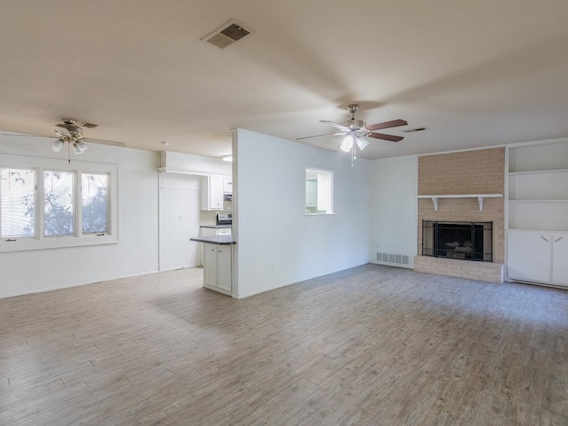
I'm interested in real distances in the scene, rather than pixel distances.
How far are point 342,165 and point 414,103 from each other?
345cm

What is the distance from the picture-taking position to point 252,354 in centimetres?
310

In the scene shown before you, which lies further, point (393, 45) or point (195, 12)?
point (393, 45)

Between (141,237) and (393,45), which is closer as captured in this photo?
(393,45)

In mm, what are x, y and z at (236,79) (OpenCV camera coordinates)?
(-437, -1233, 2966)

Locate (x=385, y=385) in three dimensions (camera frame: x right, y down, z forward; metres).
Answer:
(0.81, 1.38, 2.56)

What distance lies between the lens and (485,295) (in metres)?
5.10

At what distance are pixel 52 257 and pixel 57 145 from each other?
216 centimetres

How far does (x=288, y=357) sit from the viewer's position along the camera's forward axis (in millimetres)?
3045

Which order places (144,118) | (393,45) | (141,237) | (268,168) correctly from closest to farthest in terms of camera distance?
(393,45)
(144,118)
(268,168)
(141,237)

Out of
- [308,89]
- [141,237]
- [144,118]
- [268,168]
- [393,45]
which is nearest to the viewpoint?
[393,45]

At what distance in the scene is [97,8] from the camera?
1911 mm

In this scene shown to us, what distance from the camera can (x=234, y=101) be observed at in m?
3.58

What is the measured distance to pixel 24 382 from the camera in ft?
8.61

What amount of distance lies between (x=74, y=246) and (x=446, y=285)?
21.8 feet

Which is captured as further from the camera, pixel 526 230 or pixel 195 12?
pixel 526 230

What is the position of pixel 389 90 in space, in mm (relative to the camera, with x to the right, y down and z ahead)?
(1065, -1234, 3225)

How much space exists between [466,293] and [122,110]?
5715 millimetres

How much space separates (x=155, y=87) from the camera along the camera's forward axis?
3.18 meters

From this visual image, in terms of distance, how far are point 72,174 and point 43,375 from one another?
4089 millimetres

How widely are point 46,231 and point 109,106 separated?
307cm

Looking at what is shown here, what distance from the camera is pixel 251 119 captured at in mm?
4323

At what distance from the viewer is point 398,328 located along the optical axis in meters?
3.74
